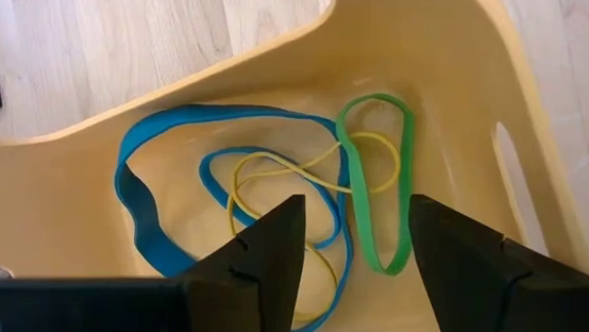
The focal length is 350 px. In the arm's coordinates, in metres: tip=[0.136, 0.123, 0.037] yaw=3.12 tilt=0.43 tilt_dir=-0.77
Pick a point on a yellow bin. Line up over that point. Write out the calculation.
Yellow bin: at (57, 241)
Spot straight below the gripper: (377, 185)
Gap right in the picture ≈ -0.139 m
Gap up in the picture ≈ -0.027 m
Picture right, in the arm's axes = (cos(yaw), sin(yaw)) = (cos(3.12), sin(3.12)) = (-1.000, 0.022)
Picture up, in the arm's axes = (-sin(yaw), cos(yaw)) = (-0.022, -1.000)
Move = gap right × picture right + gap up × picture up = -0.139 × (-1.000, 0.022) + (-0.027) × (-0.022, -1.000) = (0.140, 0.024) m
New position = tip + move = (0.136, 0.123) + (0.140, 0.024) = (0.276, 0.147) m
Length of the move = √(0.140² + 0.024²) = 0.142 m
Lined up before the move (within 0.02 m)? 0.142 ≥ 0.02, so no
